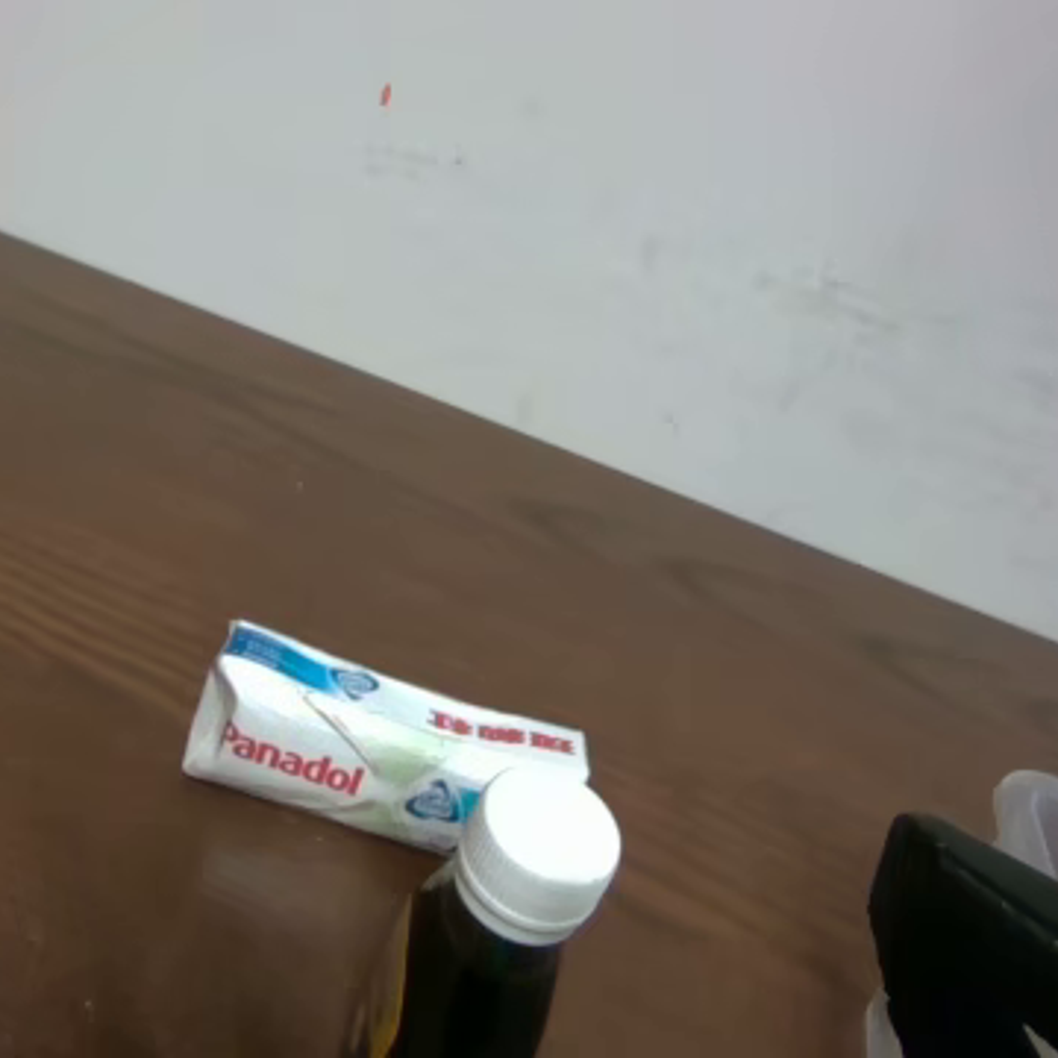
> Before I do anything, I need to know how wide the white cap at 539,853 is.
2.8 cm.
